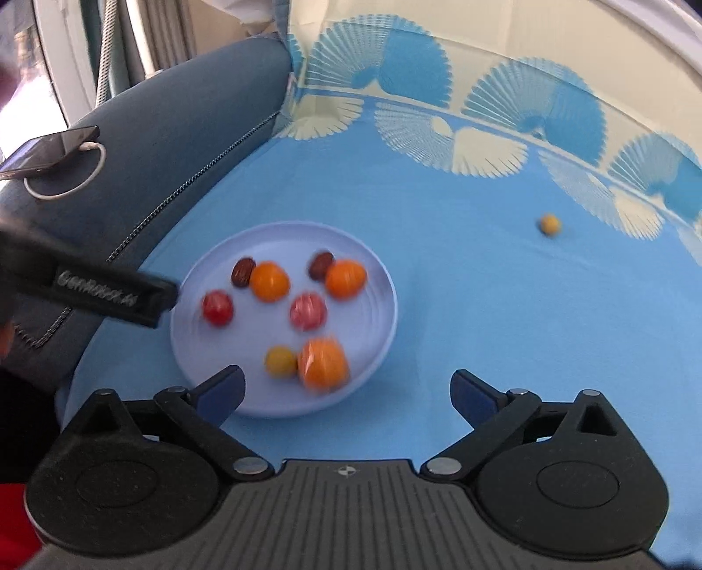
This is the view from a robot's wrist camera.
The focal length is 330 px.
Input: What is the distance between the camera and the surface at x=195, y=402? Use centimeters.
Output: approximately 9.3cm
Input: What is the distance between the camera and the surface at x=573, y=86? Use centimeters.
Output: approximately 37.9cm
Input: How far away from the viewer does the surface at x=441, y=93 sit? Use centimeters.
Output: approximately 48.4cm
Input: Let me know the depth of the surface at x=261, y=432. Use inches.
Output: approximately 9.1in
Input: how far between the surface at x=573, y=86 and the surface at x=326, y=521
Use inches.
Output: approximately 25.6in
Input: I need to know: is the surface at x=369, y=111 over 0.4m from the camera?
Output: yep
